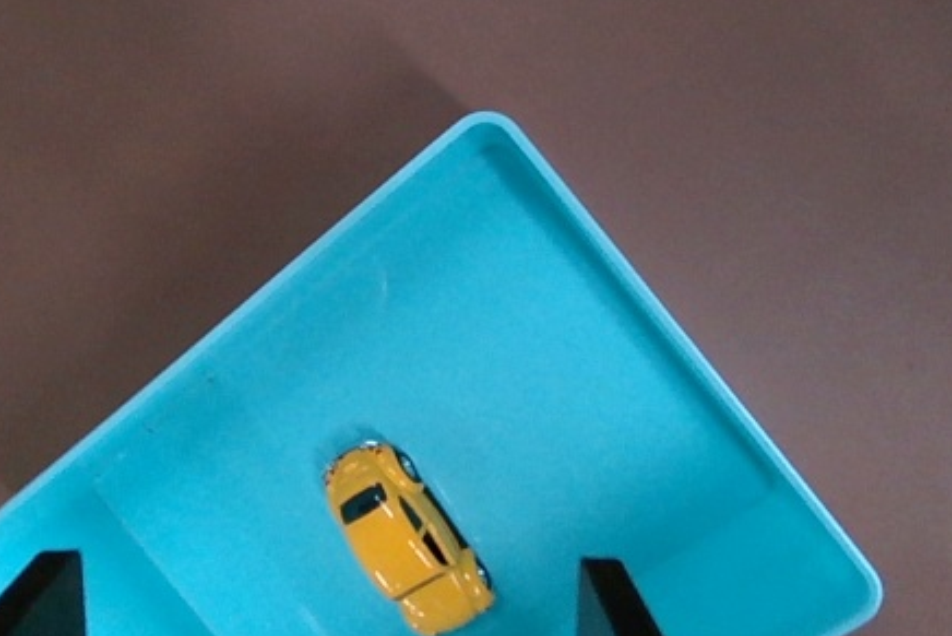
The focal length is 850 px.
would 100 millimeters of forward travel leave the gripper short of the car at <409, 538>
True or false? true
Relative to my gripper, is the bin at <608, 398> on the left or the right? Right, no doubt.
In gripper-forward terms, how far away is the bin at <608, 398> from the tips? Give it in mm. 250 millimeters in the pointing direction.
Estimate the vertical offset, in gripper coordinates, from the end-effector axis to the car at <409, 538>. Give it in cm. The gripper should go 9.9 centimeters down.
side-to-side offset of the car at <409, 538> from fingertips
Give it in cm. Maybe 2.1 centimeters to the right.
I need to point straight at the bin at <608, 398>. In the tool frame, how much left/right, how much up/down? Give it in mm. Go 119 millimeters to the right and 34 millimeters down.
